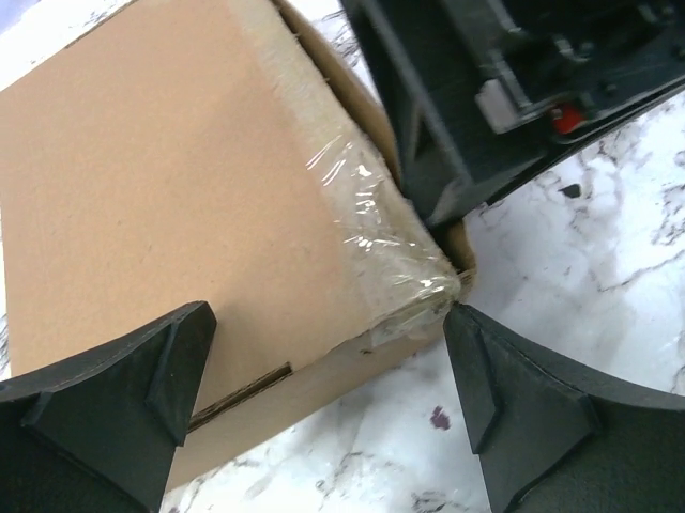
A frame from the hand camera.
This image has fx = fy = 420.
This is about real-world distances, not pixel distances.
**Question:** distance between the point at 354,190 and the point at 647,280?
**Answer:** About 131 mm

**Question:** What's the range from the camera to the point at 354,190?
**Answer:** About 160 mm

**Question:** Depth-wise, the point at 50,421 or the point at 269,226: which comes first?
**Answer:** The point at 50,421

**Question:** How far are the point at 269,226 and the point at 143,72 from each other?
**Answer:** About 134 mm

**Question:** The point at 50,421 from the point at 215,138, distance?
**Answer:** About 148 mm

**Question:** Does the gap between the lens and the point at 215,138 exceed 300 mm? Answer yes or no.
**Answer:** No

